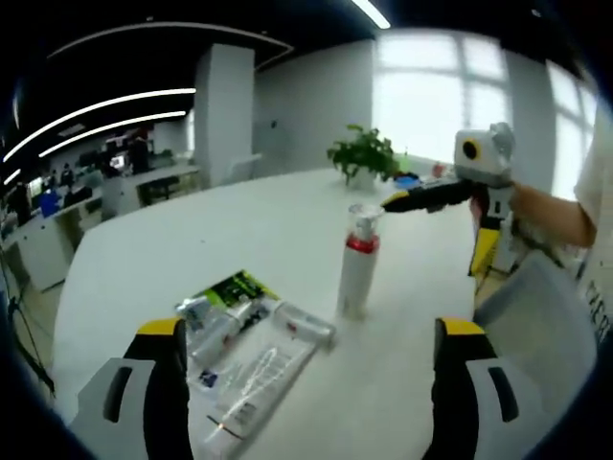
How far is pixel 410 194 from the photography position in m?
0.248

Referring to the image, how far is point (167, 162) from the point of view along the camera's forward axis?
2.783m

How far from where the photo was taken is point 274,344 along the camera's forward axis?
0.764 feet

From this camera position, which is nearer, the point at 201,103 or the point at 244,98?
the point at 201,103

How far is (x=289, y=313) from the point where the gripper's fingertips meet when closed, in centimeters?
15.3

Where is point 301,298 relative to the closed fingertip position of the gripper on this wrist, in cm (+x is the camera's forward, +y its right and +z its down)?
(20.4, -1.5, 6.3)

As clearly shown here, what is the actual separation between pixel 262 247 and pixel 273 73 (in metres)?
3.811

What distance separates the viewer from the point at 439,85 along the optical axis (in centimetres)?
156.2

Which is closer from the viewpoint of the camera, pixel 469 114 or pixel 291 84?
pixel 469 114

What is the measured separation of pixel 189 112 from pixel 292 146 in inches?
133.23

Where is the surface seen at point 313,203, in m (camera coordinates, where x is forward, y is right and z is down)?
(0.800, 0.008, -0.104)

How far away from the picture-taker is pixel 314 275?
38.8 centimetres

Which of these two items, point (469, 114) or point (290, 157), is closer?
point (469, 114)

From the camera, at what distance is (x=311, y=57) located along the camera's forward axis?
2.377m

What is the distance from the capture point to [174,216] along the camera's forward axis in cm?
65.9

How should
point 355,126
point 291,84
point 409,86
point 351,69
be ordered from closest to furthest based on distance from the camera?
point 355,126 → point 409,86 → point 351,69 → point 291,84

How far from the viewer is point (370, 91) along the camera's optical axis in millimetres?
2113

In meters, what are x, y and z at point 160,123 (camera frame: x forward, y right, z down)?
(3.448, -3.676, -2.605)

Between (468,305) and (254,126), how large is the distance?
4137mm

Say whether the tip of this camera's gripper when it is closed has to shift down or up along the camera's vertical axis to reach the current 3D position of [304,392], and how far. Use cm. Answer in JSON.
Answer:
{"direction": "down", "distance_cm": 13.3}

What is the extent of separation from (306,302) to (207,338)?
0.168 meters

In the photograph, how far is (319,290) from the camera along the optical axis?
0.347 meters

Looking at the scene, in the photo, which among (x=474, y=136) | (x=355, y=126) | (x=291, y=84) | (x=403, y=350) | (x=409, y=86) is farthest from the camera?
(x=291, y=84)

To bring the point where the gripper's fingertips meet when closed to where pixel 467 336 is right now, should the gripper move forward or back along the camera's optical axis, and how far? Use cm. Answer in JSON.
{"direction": "back", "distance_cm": 6.2}

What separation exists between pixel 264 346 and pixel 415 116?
101.47 inches

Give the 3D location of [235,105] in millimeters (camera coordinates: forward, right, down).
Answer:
(2449, -1119, -1820)

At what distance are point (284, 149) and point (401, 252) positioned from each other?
3193 millimetres
